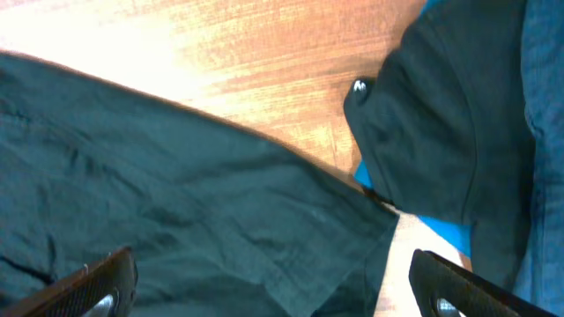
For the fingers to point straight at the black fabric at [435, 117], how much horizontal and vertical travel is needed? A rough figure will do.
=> Right: 13 centimetres, up: 0 centimetres.
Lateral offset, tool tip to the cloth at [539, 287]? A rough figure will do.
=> Right: 22 centimetres.
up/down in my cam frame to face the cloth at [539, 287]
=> Down.
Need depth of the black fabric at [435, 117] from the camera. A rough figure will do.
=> About 25 centimetres.
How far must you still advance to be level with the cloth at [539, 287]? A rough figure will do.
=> About 10 centimetres.
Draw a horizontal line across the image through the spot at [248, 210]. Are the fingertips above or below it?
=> Below.
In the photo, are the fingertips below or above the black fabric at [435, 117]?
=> Below.
